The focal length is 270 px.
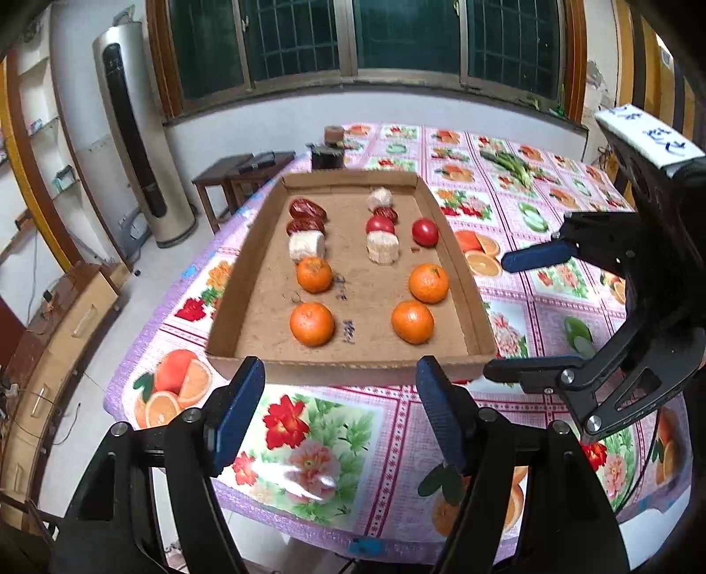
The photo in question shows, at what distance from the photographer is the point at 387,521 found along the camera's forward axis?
0.12 meters

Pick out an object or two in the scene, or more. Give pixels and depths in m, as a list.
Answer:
- shallow cardboard tray (353,369): 0.165 m
- tall floor air conditioner (133,133): 1.090 m
- dark jar (329,152): 0.399 m

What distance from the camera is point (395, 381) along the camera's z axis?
17.8 centimetres

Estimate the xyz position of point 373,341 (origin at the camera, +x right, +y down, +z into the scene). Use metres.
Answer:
(0.027, 0.041, 0.212)

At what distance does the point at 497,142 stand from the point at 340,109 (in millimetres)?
995

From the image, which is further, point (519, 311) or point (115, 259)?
point (115, 259)

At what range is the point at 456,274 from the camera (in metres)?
0.24

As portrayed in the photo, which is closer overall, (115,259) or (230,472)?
(230,472)

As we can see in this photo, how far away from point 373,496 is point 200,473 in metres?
0.12

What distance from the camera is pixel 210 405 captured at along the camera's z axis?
0.08m

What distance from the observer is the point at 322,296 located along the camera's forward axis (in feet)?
0.81

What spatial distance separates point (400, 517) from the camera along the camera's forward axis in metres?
0.12

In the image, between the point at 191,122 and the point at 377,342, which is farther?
the point at 191,122

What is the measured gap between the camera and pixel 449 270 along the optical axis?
25.3cm

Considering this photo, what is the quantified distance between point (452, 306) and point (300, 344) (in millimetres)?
138

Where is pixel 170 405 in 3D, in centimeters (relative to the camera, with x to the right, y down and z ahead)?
(-13.6, 9.4, 17.4)

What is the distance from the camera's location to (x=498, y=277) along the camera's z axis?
25.9cm

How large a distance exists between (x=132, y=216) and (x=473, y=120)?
7.821ft
